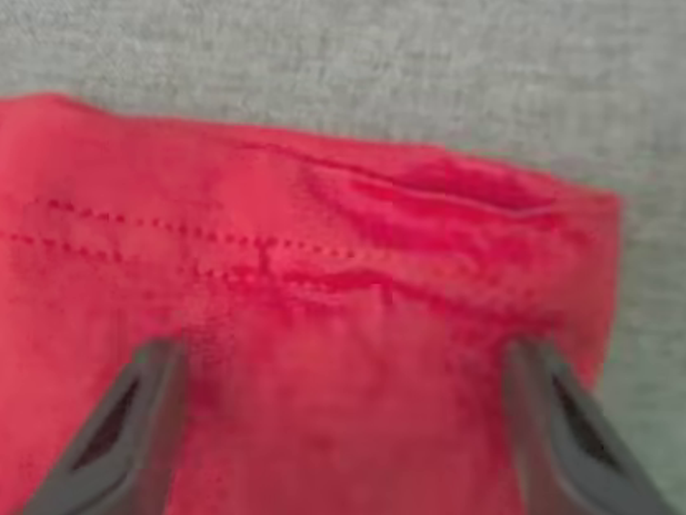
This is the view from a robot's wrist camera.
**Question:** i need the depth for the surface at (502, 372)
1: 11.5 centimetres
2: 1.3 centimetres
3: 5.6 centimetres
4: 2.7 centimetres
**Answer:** 1: 11.5 centimetres

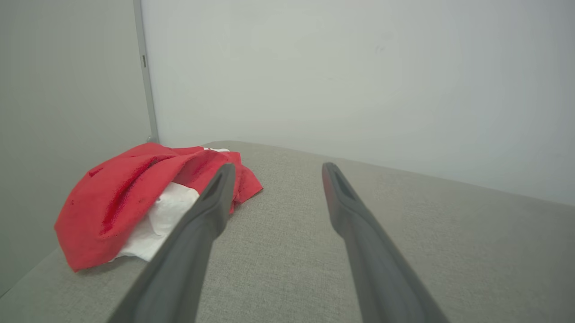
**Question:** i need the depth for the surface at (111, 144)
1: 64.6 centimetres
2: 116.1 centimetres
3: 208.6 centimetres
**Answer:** 1: 64.6 centimetres

